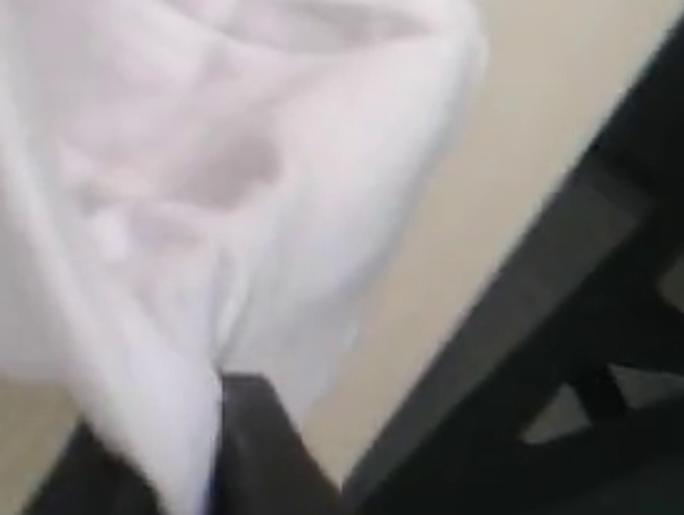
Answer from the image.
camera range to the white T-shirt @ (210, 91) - 9.2 inches.
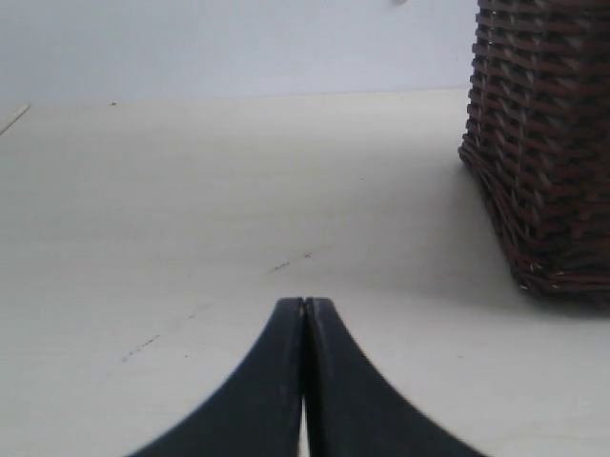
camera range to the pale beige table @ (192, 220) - 16.9 inches.
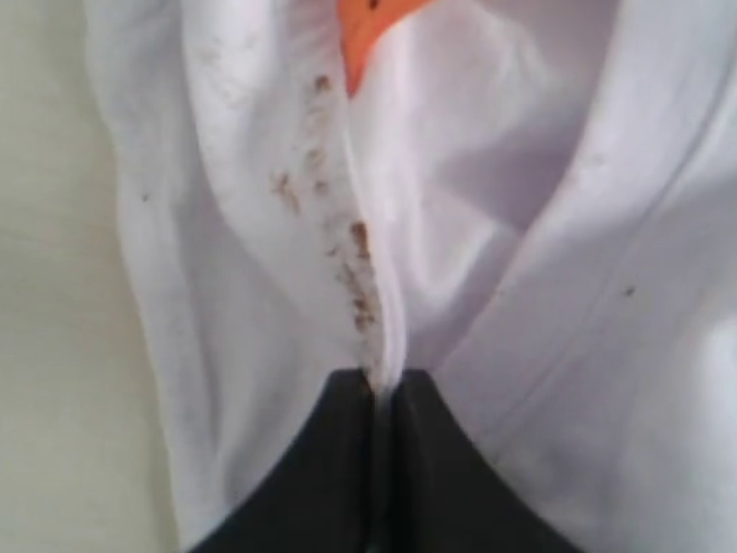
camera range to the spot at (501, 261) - 5.5 inches.
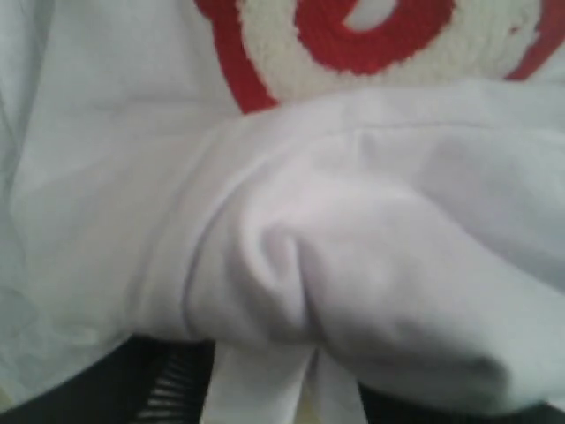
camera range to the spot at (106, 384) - 2.7 inches.
